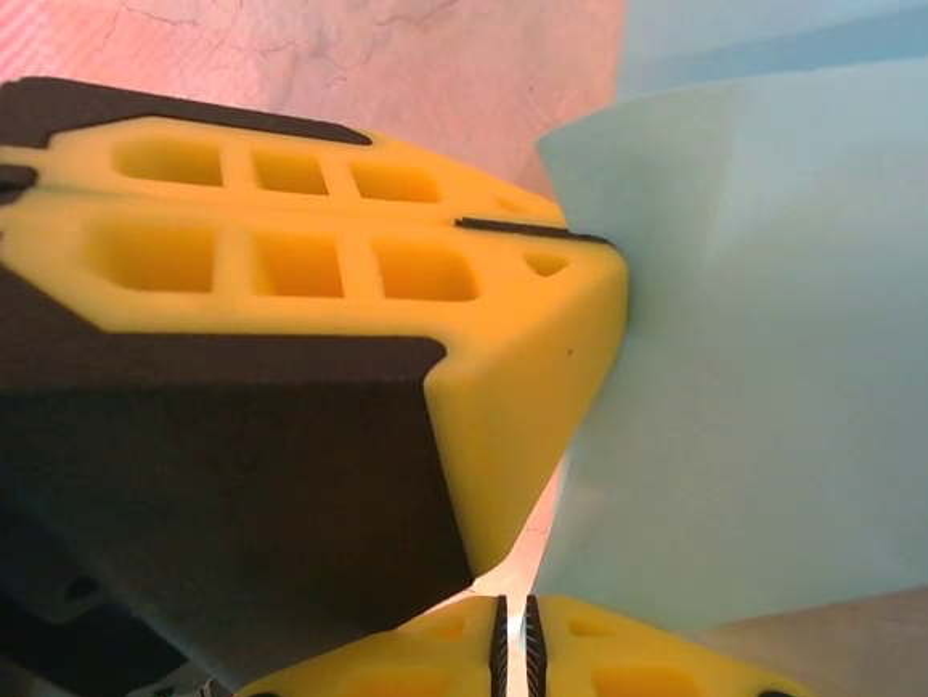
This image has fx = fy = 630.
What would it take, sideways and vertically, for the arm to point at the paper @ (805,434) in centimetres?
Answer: Right by 3.4 centimeters / up by 3.5 centimeters.
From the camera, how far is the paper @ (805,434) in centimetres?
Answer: Approx. 7.4 centimeters.
